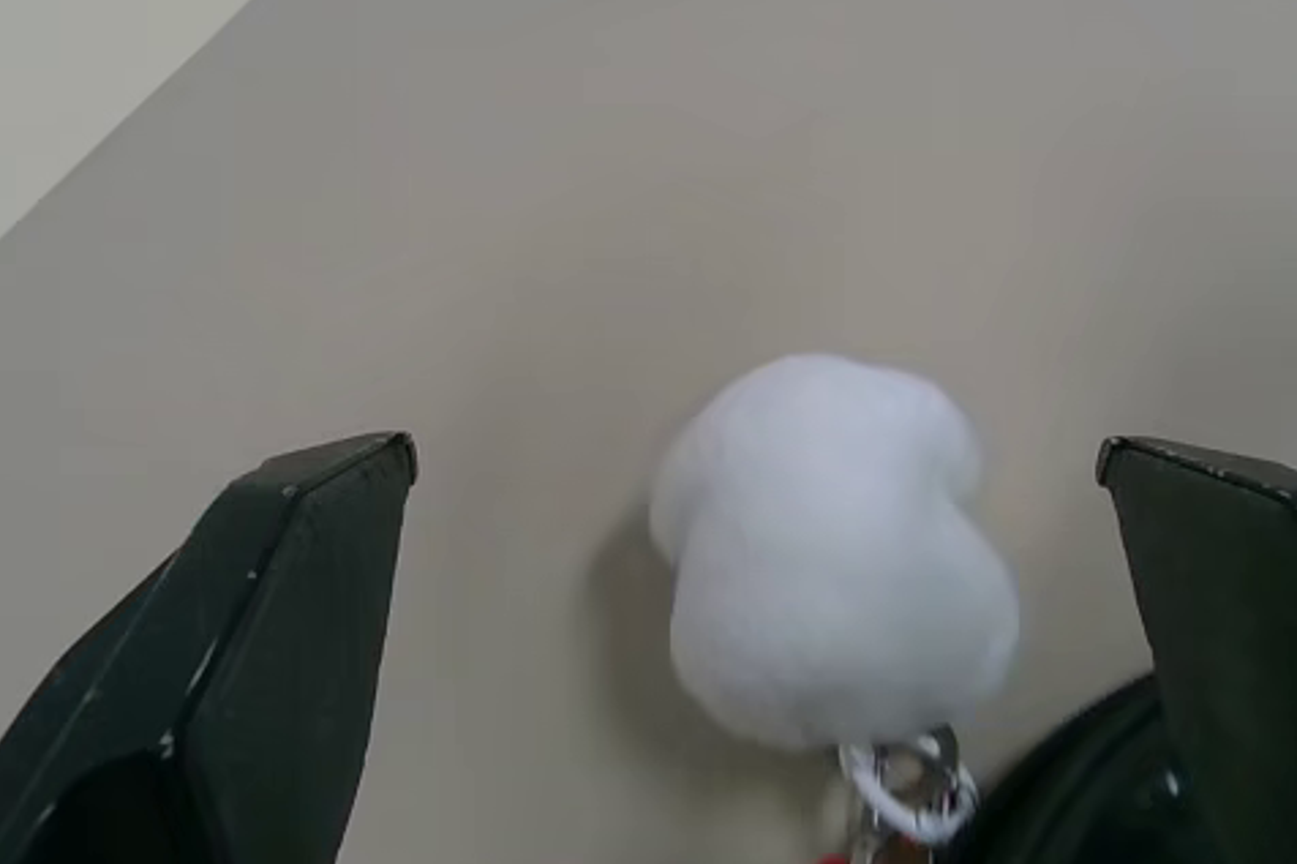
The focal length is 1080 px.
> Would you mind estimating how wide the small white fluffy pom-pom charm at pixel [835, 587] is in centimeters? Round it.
I'd put it at 5 centimeters.
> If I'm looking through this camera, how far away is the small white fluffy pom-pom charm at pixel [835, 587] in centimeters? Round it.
16 centimeters or so.
